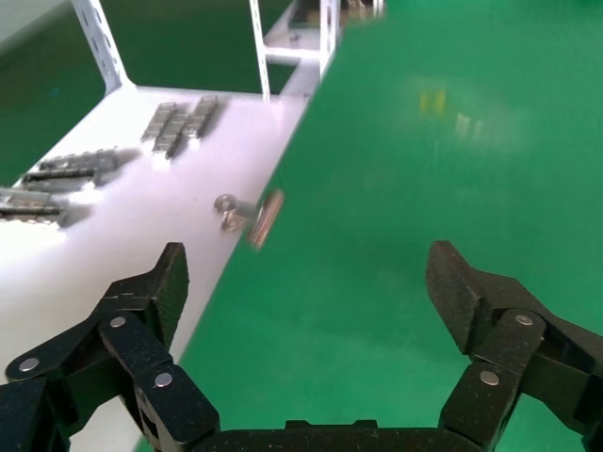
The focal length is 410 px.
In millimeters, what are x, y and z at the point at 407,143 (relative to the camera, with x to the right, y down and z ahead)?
(119, -93, 474)

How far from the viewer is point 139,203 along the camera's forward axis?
1.838ft

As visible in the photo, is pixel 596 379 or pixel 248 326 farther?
pixel 248 326

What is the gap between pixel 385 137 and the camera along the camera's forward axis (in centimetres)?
48.4

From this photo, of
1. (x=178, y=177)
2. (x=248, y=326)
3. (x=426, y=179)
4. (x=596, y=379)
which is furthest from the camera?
(x=178, y=177)

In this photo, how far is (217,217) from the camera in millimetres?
545

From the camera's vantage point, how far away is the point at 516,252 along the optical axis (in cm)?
37.3

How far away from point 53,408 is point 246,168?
1.755 feet

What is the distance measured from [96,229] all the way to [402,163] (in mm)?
398

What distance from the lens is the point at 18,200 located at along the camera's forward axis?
54.1 cm

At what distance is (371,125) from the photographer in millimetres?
498

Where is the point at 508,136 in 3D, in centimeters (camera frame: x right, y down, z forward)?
(23.1, -10.1, 47.3)

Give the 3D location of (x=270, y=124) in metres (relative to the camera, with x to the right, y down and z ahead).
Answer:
(-0.051, -0.166, 0.674)

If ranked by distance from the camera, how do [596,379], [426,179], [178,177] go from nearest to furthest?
[596,379] < [426,179] < [178,177]

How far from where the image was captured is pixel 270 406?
0.278 m

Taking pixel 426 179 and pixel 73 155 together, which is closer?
pixel 426 179

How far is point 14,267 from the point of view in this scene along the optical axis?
1.609ft

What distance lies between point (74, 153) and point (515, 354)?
70.0 cm

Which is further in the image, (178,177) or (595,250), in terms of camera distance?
(178,177)

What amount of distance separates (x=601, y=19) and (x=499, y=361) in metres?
0.729

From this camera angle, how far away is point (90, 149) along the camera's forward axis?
0.647 m

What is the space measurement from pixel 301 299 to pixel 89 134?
534 mm

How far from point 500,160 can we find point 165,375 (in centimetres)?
44.7
